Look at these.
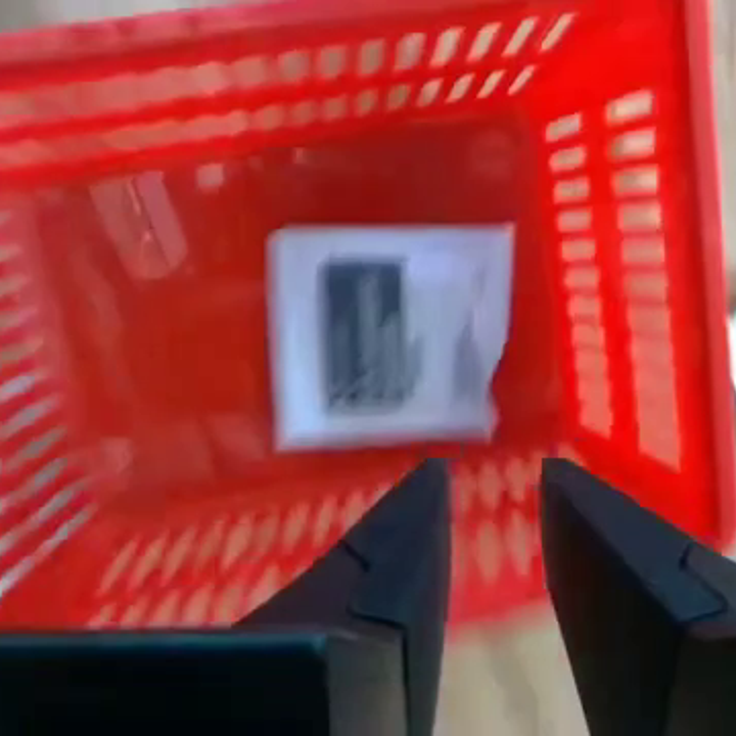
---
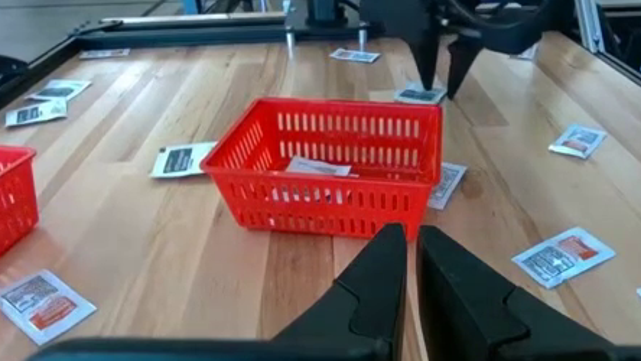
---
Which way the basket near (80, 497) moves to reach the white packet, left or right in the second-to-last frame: right.
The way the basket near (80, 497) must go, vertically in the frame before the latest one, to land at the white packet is up.
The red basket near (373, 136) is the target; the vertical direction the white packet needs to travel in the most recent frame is up.
